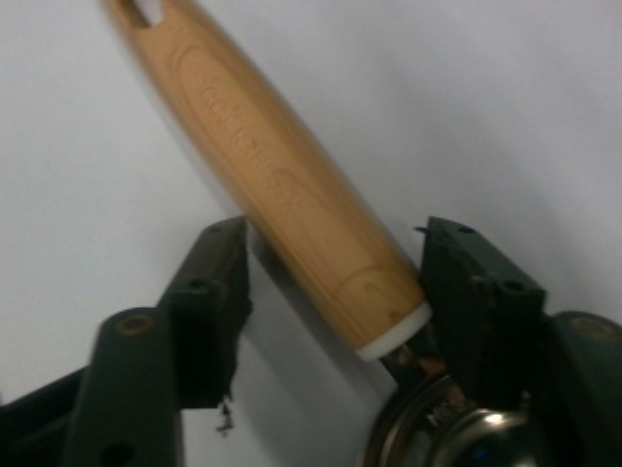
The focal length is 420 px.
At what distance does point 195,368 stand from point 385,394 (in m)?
0.057

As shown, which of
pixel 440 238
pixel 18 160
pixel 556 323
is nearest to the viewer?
pixel 556 323

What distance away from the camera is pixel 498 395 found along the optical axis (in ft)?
0.239

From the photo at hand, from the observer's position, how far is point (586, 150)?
0.380ft

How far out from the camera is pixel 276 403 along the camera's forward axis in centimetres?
10.6

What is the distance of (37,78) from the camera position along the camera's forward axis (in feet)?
0.366

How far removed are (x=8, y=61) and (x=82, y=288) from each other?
0.066 metres

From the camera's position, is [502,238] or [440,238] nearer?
[440,238]

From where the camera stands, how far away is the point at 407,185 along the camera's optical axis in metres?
0.113

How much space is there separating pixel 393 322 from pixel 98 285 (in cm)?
7.5

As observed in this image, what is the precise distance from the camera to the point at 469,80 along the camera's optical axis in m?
0.116

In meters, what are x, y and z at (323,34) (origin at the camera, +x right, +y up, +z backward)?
(0.003, 0.055, -0.116)

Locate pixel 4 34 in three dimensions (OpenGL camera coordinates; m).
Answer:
(-0.085, 0.055, -0.112)

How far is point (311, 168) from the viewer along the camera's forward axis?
90 millimetres

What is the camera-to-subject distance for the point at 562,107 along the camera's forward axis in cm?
11.7

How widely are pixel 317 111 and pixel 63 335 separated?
8.9 cm

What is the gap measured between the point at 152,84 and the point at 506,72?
96 mm

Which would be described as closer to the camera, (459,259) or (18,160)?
(459,259)

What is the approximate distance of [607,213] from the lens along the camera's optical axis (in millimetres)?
114

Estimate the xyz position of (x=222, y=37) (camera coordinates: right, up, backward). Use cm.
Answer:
(-2.1, 4.7, -10.0)

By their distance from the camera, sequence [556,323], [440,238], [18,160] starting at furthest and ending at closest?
1. [18,160]
2. [440,238]
3. [556,323]

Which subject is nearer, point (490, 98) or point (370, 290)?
point (370, 290)

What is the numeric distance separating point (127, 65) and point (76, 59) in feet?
0.047
